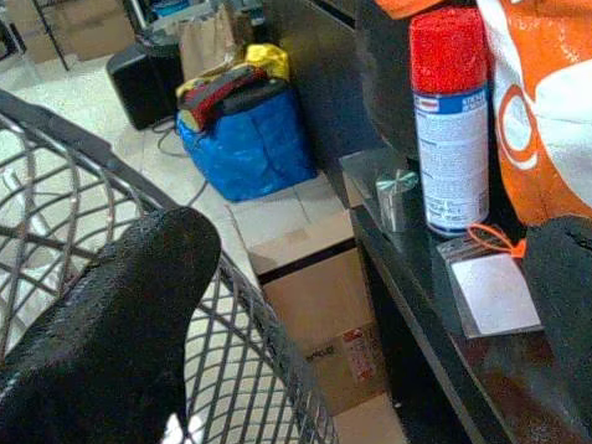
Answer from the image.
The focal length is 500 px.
Side to side, the width of the red-capped spray can at x=453, y=124 is about 2in.
The red-capped spray can at x=453, y=124 appears at a camera distance of 15in.
Tip to tip, the red-capped spray can at x=453, y=124 measures about 7in.
